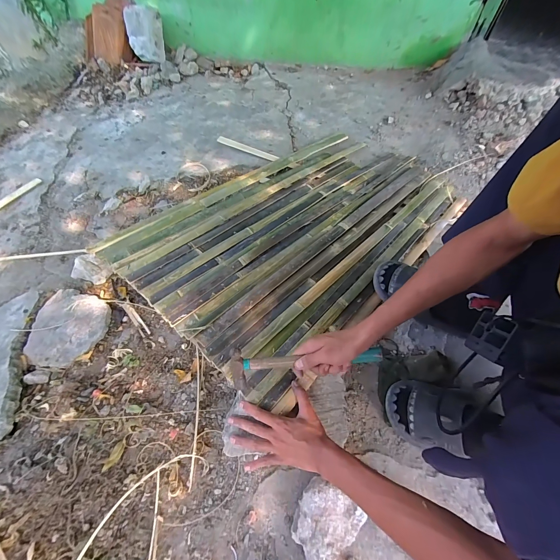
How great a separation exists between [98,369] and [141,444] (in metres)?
0.21

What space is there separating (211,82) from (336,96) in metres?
0.78

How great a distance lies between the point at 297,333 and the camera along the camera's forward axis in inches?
24.15

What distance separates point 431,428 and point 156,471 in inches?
22.12

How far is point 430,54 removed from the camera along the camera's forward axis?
128.4 centimetres

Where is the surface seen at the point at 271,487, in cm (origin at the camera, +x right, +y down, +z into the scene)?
(-1.7, 41.9, 53.4)

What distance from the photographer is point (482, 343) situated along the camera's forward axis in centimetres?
36.3

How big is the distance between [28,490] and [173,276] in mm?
479

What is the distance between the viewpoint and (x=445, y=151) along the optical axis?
1.03 metres

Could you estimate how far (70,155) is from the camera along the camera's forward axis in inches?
48.53

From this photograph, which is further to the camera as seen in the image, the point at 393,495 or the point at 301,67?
the point at 301,67

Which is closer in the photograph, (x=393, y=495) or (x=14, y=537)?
(x=393, y=495)

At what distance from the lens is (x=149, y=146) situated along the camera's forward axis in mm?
1182

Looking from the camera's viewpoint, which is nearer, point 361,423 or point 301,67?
point 361,423

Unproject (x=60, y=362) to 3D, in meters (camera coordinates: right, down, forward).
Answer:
(-0.537, 0.203, 0.647)

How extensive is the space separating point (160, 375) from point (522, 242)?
0.75 metres

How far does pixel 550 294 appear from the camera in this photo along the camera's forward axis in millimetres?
524

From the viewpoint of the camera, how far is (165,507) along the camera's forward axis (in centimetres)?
52.1

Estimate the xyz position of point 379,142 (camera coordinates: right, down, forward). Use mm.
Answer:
(424, -585, 1124)

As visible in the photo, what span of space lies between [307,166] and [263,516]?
3.386 feet

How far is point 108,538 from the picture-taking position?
0.49 metres

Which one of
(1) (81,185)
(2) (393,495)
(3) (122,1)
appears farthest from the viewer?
(3) (122,1)

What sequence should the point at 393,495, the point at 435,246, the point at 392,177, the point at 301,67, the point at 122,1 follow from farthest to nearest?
1. the point at 122,1
2. the point at 301,67
3. the point at 392,177
4. the point at 435,246
5. the point at 393,495
